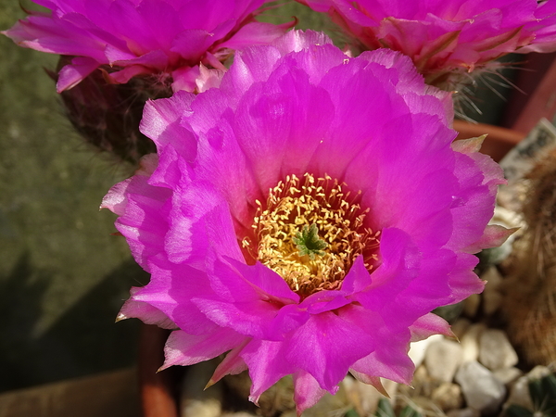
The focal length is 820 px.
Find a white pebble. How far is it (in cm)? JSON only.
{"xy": [443, 360], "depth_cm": 22.8}
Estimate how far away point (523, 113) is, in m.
0.28
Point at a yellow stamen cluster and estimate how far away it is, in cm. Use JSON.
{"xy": [303, 218], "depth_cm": 19.1}
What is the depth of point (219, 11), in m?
0.15
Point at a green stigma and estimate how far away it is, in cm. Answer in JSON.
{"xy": [309, 242], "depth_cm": 17.8}
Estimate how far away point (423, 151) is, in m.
0.15
